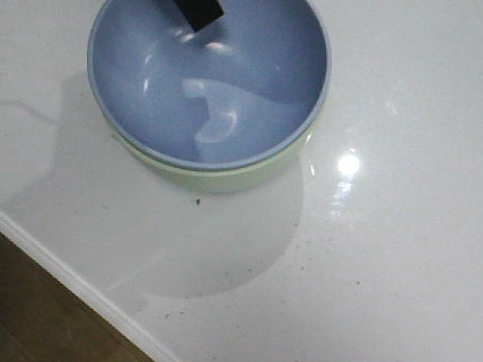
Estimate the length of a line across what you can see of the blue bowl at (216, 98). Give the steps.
Real size ≈ 13.1 cm
Opposite edges: (91, 85), (326, 85)
Apparent size = 326 − 91 = 235 px
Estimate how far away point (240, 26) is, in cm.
35.2
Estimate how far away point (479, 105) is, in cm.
38.5
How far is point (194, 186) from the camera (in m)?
0.327
